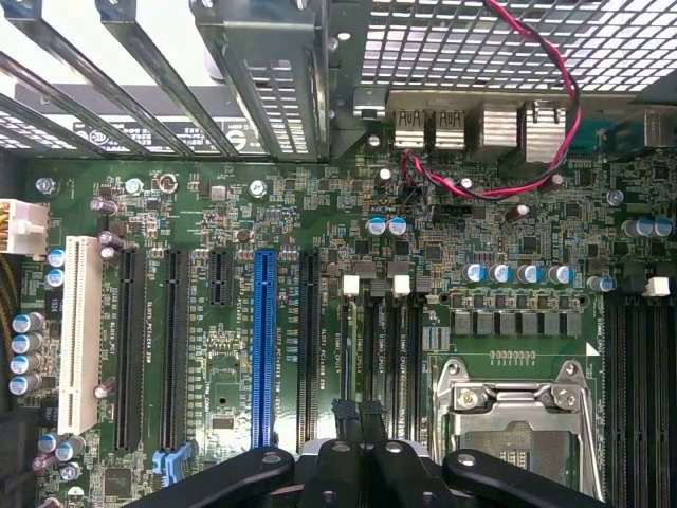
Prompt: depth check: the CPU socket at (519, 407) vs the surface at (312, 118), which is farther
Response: The CPU socket at (519, 407)

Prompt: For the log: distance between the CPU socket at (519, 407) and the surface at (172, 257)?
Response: Approx. 17.2 cm

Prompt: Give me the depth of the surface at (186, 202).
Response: Approx. 19.5 cm

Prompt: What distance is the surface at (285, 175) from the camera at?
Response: Approx. 19.7 cm

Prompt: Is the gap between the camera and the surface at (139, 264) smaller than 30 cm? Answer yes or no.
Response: Yes

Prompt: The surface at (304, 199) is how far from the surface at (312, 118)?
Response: Approx. 5.8 cm

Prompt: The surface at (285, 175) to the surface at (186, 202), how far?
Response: Approx. 4.8 cm

